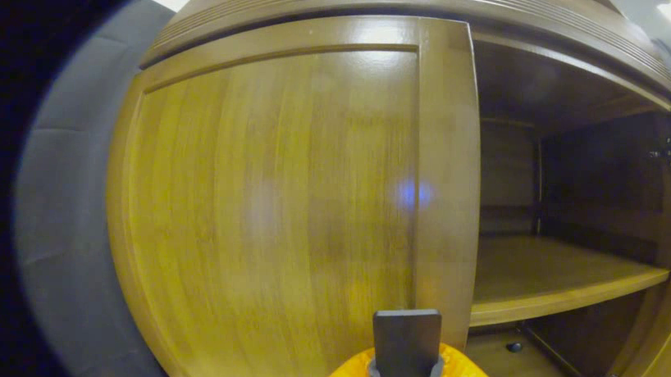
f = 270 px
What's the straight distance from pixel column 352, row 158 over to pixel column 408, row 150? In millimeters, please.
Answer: 31
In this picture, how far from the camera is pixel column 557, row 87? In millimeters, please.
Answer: 184
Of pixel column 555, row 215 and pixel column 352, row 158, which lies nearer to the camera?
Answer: pixel column 352, row 158
